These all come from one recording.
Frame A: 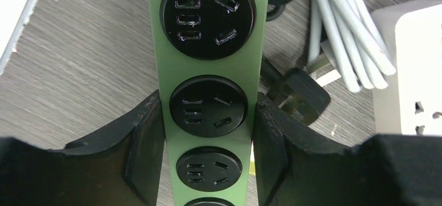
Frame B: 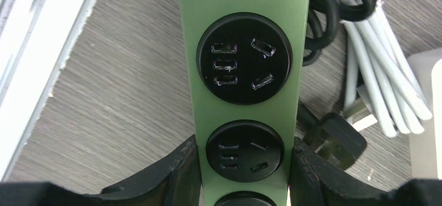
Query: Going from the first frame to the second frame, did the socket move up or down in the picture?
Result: down
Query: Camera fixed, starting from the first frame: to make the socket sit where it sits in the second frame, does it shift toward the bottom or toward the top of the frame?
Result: toward the bottom
